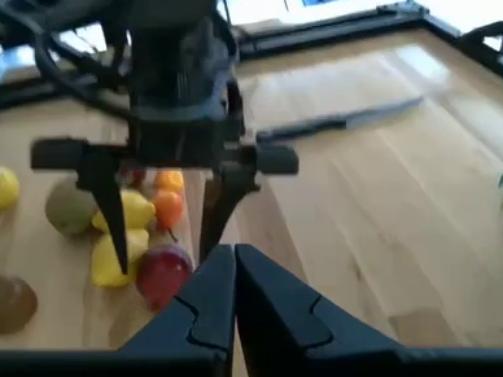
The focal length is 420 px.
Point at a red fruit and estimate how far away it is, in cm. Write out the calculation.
Location: (166, 266)
Endpoints: (142, 294), (182, 248)
Apparent size = √((182 - 142)² + (294 - 248)²) = 61 px
Real size ≈ 4.6 cm
Depth = focal length · real size / apparent size = 420 · 4.6 / 61 = 31.7 cm
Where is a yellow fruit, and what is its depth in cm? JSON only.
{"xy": [105, 270], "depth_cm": 34.0}
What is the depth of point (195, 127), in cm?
23.6
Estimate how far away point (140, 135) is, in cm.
25.6
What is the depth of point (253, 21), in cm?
77.5
